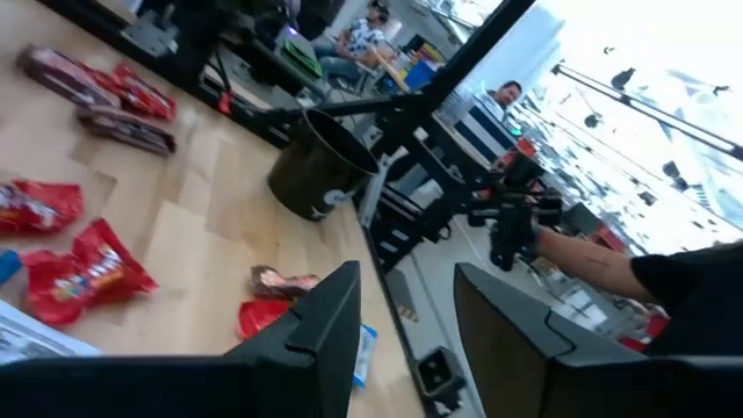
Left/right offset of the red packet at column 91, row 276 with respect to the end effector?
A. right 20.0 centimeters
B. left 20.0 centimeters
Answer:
B. left 20.0 centimeters
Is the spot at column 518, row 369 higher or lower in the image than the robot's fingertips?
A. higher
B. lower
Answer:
B. lower
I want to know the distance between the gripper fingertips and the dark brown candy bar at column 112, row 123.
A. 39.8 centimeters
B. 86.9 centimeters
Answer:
A. 39.8 centimeters
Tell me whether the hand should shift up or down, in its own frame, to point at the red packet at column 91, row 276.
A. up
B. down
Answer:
B. down
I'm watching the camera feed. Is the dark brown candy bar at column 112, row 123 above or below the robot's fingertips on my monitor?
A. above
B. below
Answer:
A. above
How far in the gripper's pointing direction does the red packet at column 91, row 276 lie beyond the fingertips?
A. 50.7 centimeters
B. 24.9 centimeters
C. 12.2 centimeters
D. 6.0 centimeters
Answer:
C. 12.2 centimeters
